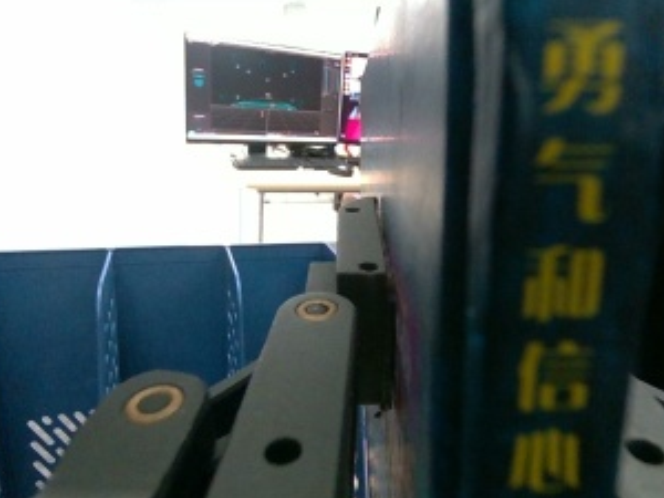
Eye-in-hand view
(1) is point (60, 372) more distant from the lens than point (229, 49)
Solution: No
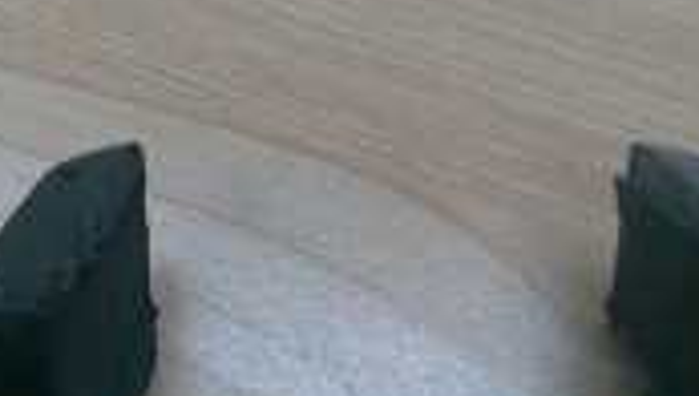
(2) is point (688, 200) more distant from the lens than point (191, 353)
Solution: No
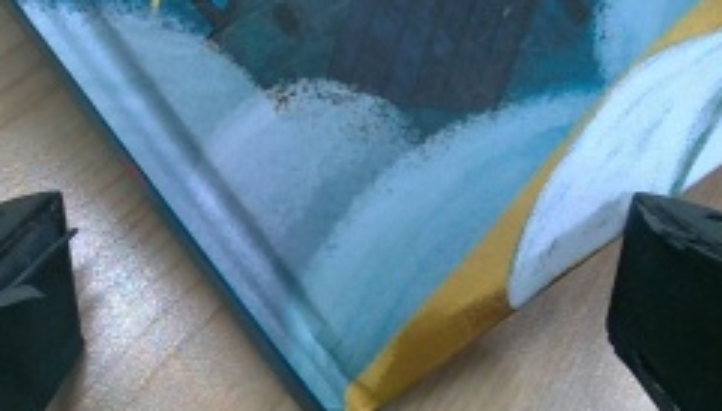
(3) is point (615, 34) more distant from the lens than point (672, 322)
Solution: Yes
